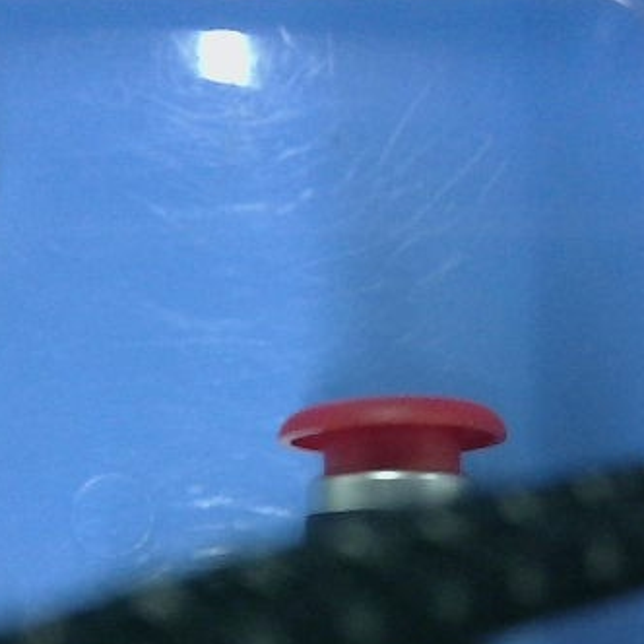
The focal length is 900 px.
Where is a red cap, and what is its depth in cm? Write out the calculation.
Location: (392, 433)
Edge pixels: (280, 436), (505, 433)
Span in pixels = √((505 − 280)² + (436 − 433)²) = 225 px
Physical span ≈ 3.5 cm
Distance from the camera = focal length × physical span / span in pixels = 900 × 3.5 / 225 = 14.0 cm
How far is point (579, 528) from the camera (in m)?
0.109
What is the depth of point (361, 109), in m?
0.186
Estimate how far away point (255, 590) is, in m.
0.089
